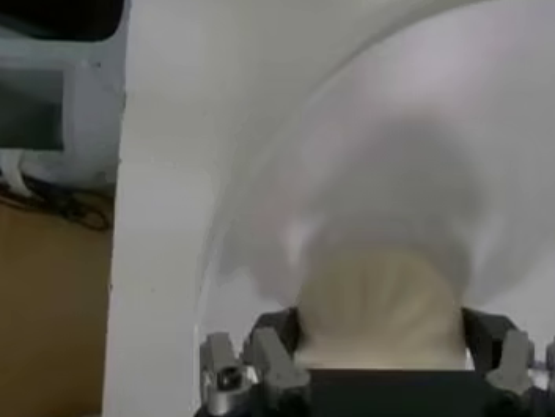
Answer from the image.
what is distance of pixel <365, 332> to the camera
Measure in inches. 8.7 inches
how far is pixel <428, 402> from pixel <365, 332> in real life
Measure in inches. 3.0 inches
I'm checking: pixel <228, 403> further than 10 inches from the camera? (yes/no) no
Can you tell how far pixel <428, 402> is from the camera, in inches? 5.7 inches
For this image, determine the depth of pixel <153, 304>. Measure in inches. 10.4 inches
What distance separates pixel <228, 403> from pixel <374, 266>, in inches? 4.0 inches
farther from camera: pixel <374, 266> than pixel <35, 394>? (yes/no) no
